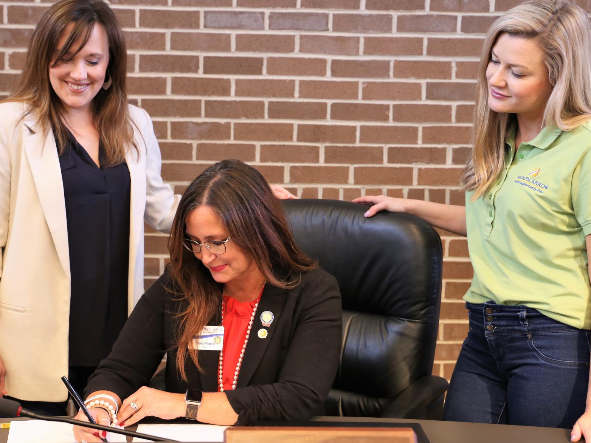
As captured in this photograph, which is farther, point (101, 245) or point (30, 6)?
point (30, 6)

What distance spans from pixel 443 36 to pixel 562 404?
64.7 inches

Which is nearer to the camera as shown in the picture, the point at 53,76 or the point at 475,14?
the point at 53,76

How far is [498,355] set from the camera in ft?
5.16

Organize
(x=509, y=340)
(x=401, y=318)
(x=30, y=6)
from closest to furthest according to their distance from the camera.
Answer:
1. (x=509, y=340)
2. (x=401, y=318)
3. (x=30, y=6)

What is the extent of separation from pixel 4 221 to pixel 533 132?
1.41m

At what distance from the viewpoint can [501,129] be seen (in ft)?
5.40

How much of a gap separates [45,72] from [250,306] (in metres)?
0.88

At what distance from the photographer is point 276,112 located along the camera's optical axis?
8.69 ft

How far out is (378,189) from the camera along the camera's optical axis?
8.89 feet

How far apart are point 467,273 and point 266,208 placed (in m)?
1.49

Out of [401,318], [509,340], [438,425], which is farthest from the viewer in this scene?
[401,318]

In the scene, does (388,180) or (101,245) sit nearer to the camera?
(101,245)

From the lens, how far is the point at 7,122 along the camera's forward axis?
69.9 inches

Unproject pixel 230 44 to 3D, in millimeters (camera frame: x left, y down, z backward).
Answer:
(259, -706, -2592)

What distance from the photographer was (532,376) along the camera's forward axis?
1487 mm

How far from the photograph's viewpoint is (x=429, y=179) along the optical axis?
2724 millimetres

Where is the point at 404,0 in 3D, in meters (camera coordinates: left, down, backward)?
(-0.43, -0.88, -2.61)

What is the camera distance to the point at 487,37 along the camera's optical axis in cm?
158

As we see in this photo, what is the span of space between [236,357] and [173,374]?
16cm

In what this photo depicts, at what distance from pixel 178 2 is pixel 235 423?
1.78 metres

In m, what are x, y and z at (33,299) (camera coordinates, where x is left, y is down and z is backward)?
(0.73, 0.22, -1.81)

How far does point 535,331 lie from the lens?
4.93 feet
